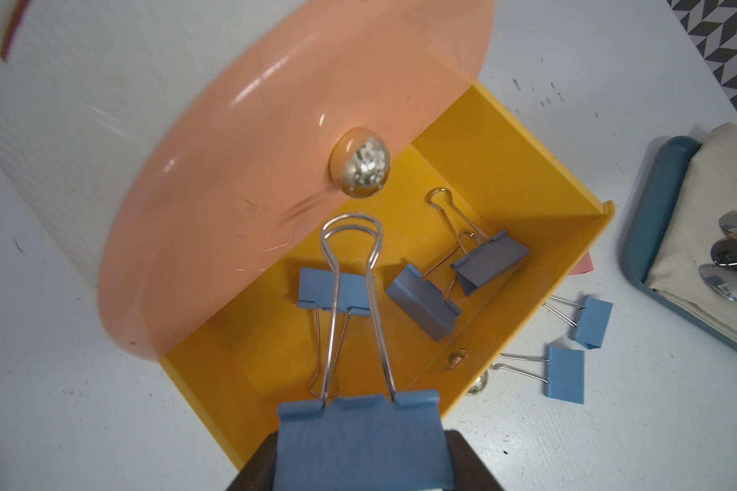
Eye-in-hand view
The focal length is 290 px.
### How far into the scene is the blue binder clip at column 359, row 448, counting from the camera?
Roughly 3.5 inches.

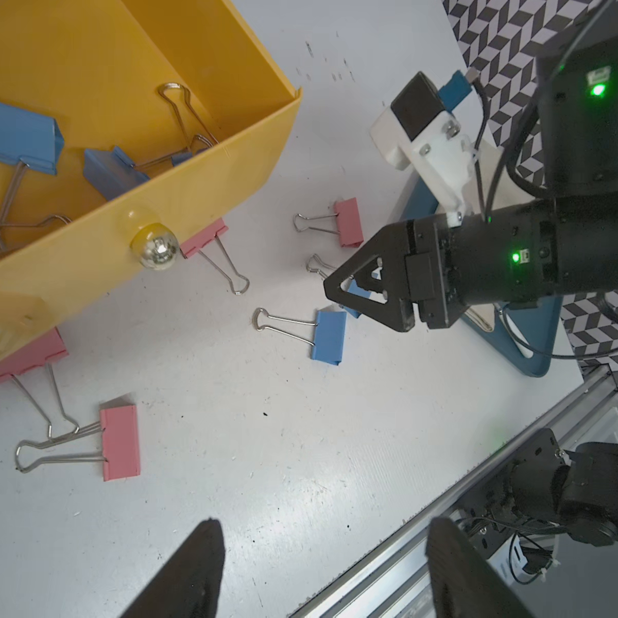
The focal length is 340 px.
### How far into the scene is the yellow plastic drawer at column 224, row 171, counting from the camera?
Roughly 7.4 inches.

